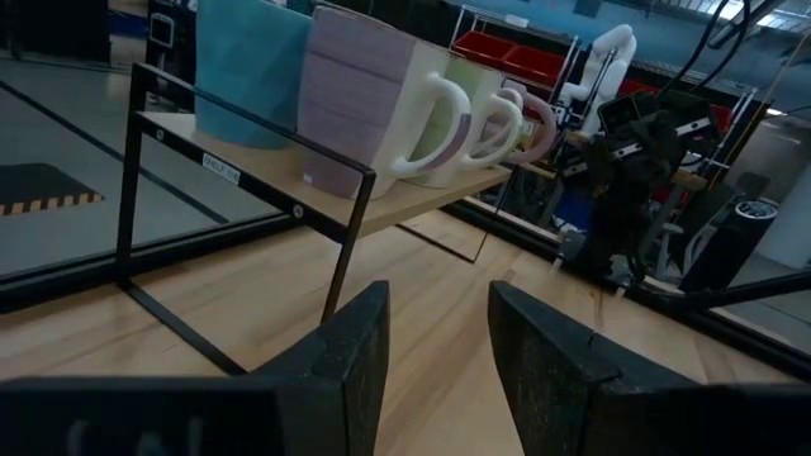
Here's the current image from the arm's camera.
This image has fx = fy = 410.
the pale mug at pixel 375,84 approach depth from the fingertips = 0.142 m
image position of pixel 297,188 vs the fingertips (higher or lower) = Higher
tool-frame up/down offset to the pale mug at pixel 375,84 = Up: 0.055 m
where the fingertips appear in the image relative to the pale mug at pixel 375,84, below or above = Below
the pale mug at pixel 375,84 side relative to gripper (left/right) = Left
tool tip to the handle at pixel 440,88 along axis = 0.151 m
